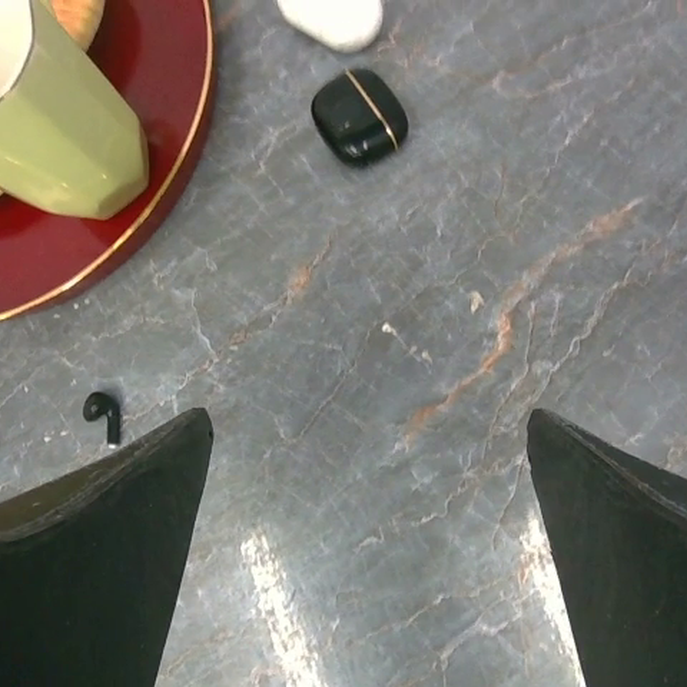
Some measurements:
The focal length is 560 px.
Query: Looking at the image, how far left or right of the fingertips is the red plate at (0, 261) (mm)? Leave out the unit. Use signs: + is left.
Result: 221
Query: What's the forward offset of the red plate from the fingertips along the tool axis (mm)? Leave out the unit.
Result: 174
